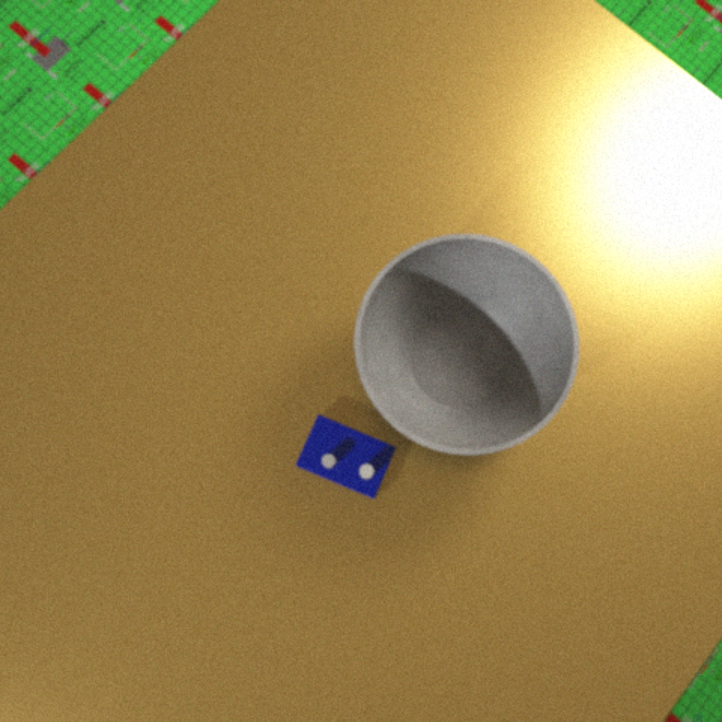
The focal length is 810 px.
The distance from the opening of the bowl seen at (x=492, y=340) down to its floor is 3 in.
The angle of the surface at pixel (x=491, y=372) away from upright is 90°.
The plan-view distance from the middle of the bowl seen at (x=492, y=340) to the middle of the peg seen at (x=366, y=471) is 5 in.
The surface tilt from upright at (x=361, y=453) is 90°.
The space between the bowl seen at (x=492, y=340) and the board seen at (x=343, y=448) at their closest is 1 in.
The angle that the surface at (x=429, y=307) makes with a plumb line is 42°.
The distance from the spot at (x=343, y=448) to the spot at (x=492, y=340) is 6 in.
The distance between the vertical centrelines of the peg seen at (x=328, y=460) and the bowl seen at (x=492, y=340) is 5 in.
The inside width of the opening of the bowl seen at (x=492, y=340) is 7 in.
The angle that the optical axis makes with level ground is 79°.
